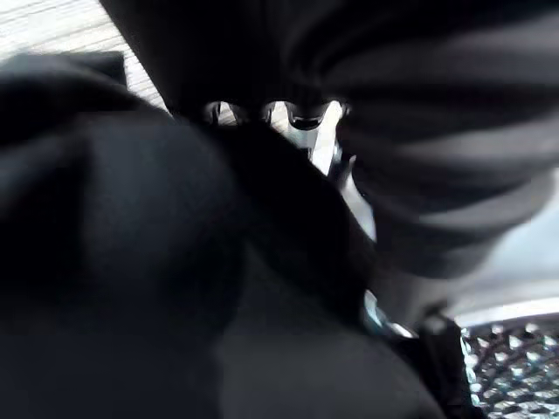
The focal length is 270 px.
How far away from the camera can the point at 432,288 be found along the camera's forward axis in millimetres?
70

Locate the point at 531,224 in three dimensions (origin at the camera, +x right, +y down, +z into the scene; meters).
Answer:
(0.061, 0.000, 0.068)

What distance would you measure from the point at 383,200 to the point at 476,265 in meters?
0.028

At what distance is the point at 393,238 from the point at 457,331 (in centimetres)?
3.4

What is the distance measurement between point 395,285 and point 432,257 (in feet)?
0.048

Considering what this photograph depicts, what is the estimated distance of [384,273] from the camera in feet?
0.245

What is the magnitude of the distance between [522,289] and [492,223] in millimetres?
30

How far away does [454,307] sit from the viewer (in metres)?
0.072

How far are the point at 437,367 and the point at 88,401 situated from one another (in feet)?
0.280

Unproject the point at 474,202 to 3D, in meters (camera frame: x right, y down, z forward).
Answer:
(0.035, -0.004, 0.051)

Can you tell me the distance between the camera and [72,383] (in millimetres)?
55

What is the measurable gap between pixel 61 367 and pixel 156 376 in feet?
0.061

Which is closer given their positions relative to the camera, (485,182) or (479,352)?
(485,182)

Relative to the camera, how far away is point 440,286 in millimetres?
69

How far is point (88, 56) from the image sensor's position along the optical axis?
0.115m

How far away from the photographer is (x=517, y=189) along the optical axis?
0.157ft

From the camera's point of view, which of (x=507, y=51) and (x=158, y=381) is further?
(x=158, y=381)

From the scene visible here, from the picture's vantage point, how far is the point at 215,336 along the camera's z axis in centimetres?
6.8

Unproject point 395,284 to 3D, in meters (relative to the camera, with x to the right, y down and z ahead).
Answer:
(0.030, 0.016, 0.074)

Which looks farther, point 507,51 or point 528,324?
point 528,324

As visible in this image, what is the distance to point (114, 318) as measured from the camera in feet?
0.213
